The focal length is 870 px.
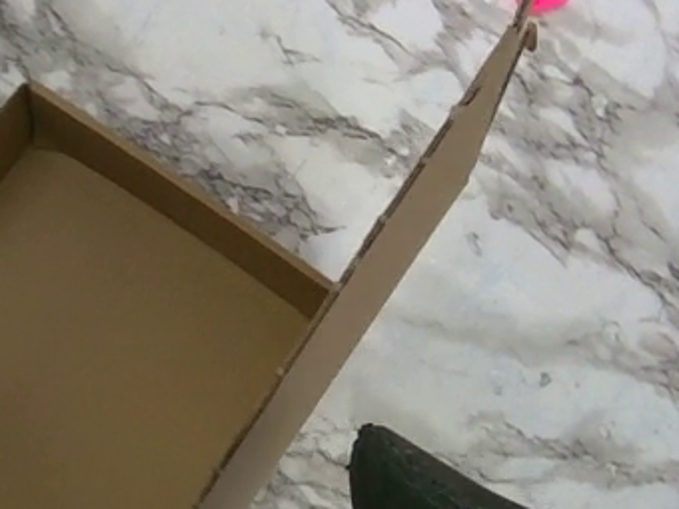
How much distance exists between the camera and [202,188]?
0.45 meters

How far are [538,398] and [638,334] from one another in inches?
2.52

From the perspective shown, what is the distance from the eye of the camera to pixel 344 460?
0.45m

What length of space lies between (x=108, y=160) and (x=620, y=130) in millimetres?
275

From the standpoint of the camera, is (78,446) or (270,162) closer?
(78,446)

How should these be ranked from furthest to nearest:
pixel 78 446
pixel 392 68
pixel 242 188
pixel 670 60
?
pixel 670 60 > pixel 392 68 > pixel 242 188 > pixel 78 446

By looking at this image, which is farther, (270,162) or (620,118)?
(620,118)

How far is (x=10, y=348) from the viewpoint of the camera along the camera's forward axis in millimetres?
411

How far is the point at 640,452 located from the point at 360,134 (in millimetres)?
219

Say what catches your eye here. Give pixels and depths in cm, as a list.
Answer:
- box [62,388]: 41.4 cm

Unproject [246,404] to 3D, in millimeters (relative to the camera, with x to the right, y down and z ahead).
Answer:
(-47, 76, 436)

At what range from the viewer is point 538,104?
50.2cm

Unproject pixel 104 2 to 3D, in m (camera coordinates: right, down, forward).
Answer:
(-0.123, -0.133, 0.453)

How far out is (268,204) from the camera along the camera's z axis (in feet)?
1.50

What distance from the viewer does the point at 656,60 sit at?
1.717 feet

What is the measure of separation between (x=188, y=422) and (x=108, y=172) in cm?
13.2

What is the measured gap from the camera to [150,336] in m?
0.43

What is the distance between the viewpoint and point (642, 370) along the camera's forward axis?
492 mm
